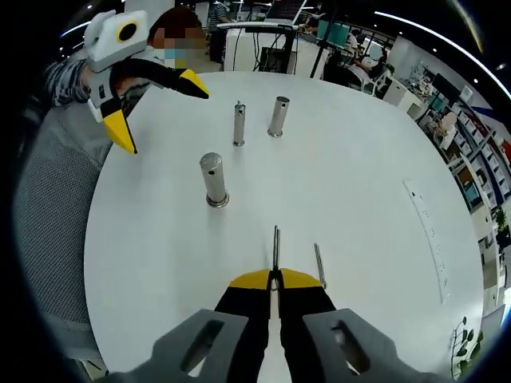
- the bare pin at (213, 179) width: 1.9 cm
